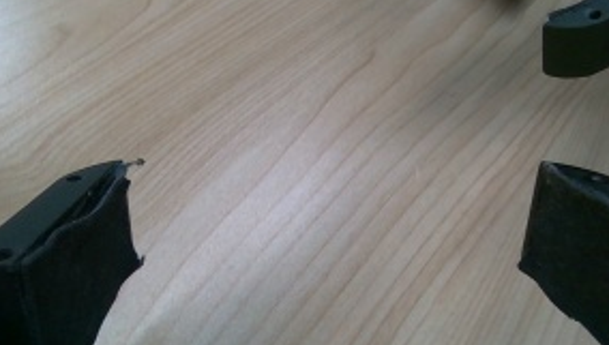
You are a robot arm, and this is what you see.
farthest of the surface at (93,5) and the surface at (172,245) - The surface at (93,5).
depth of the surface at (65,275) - 7 centimetres.
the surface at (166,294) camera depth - 13 centimetres.
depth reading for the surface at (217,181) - 16 centimetres.
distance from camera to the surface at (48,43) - 18 centimetres.
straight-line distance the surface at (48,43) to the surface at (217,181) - 9 centimetres.
